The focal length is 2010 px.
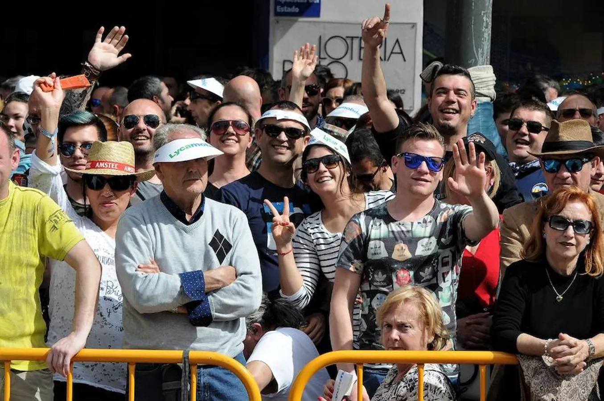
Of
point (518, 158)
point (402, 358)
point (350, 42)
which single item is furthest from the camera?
point (350, 42)

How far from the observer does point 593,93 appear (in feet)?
65.0

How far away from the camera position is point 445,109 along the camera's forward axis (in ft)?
41.3

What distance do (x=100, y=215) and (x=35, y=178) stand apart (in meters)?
0.44

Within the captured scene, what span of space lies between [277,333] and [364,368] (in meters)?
0.74

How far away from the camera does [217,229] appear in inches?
396

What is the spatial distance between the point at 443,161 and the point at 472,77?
4.31m

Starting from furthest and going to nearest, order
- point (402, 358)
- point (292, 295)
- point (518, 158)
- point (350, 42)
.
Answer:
1. point (350, 42)
2. point (518, 158)
3. point (292, 295)
4. point (402, 358)

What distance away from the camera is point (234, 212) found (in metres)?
10.4

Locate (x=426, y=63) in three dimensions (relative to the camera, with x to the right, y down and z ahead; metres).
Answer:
(1.49, -1.65, 24.17)

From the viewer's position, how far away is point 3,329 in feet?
30.9

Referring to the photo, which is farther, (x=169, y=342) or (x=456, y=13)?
(x=456, y=13)

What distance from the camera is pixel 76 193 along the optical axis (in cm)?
1118

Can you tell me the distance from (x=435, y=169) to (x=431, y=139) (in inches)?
7.1

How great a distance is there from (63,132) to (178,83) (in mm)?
14287

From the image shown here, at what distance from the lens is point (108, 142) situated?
443 inches

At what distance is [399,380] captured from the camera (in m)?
9.34

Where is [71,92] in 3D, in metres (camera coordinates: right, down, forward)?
(-1.54, -0.72, 13.47)

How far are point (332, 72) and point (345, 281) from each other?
1215 cm

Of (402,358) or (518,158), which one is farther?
(518,158)

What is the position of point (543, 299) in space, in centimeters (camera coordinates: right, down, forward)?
(112, 46, 933)

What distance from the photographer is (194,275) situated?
31.4 ft
